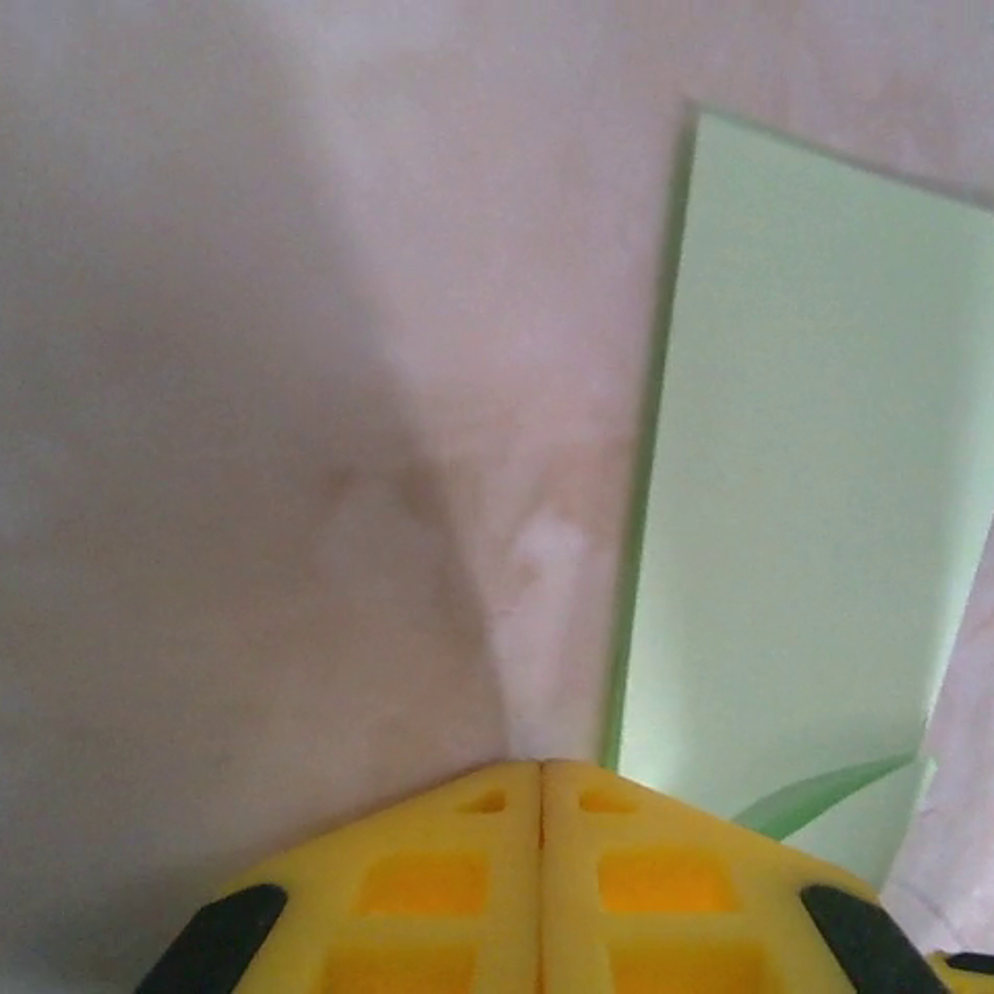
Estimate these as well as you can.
Input: How far away from the viewer does the paper @ column 860, row 326 sit? Tell me briefly.
Output: About 4.6 inches from the camera.
Input: What's the lateral misalignment of the paper @ column 860, row 326 relative to the jaws? Tell me briefly.
Output: Maybe 1.8 inches to the right.
Input: For the gripper to line up with the paper @ column 860, row 326, what vertical move in the tool frame is needed? Tell me briefly.
Output: Should be 1.7 inches up.
